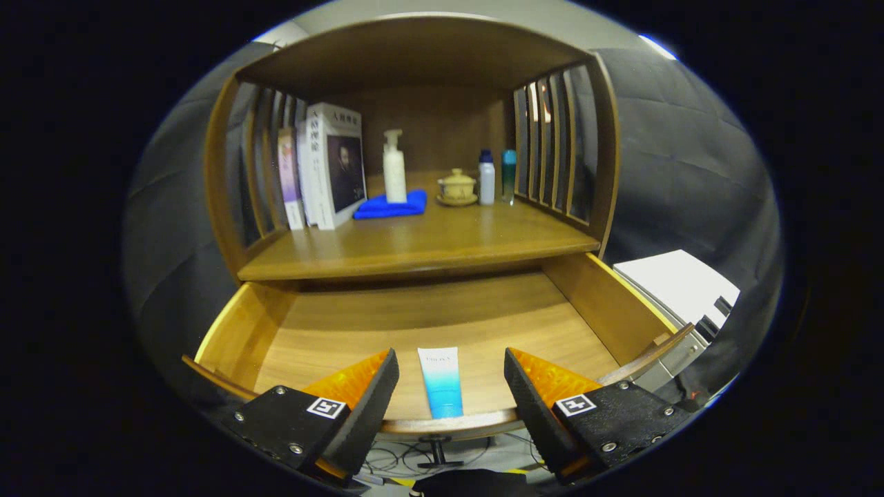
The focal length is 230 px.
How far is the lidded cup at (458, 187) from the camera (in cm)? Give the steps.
Physical span: about 7.3 cm
Edge pixels: (439, 187), (474, 187)
Apparent span = 474 - 439 = 35 px
Distance = focal length * physical span / apparent span = 230 * 7.3 / 35 = 48.0 cm
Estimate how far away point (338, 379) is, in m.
0.094
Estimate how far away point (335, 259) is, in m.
0.255
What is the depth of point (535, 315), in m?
0.317
